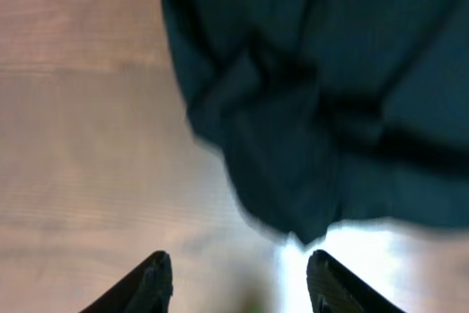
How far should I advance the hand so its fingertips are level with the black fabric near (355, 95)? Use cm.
18 cm
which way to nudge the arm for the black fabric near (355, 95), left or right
right
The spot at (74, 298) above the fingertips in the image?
no
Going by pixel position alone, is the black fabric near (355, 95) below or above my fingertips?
above
